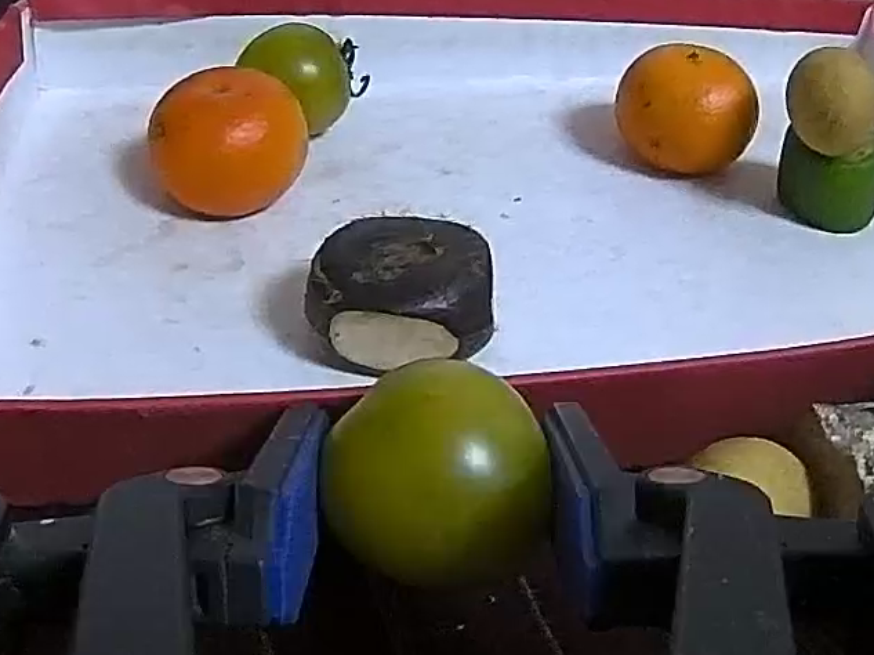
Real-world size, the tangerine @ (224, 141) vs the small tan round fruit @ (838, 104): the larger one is the tangerine.
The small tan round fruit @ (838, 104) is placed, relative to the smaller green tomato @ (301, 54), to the right in this shot.
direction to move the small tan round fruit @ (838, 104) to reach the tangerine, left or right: left
